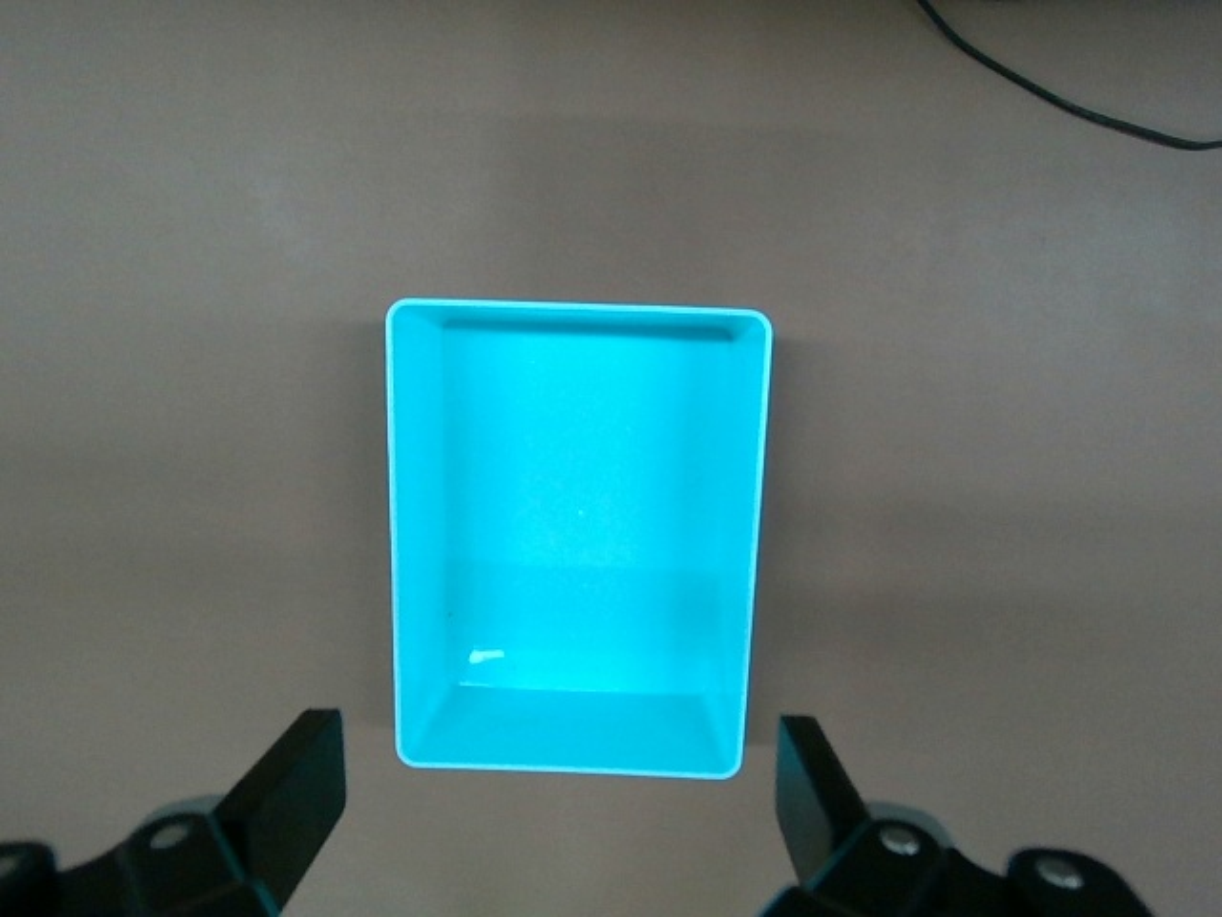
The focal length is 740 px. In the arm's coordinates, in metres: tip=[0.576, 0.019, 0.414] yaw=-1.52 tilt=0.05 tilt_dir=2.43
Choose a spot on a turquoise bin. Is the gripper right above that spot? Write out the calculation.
Turquoise bin: at (579, 444)
Going straight down, the gripper lands at: (613, 459)
Error right in the image: about -0.026 m
Error up in the image: about 0.011 m
Image right, in the arm's axes = (cos(yaw), sin(yaw)) = (cos(-1.52), sin(-1.52)) = (0.051, -0.999)
Image up, in the arm's axes = (-sin(yaw), cos(yaw)) = (0.999, 0.051)
Move = error right * image right + error up * image up = -0.026 * (0.051, -0.999) + 0.011 * (0.999, 0.051) = (0.010, 0.027) m
Target = tip + move = (0.576, 0.019) + (0.010, 0.027) = (0.586, 0.046) m
Distance to move = sqrt(0.010^2 + 0.027^2) = 0.029 m
Lined up (within 0.02 m)? 0.029 >= 0.02, so no
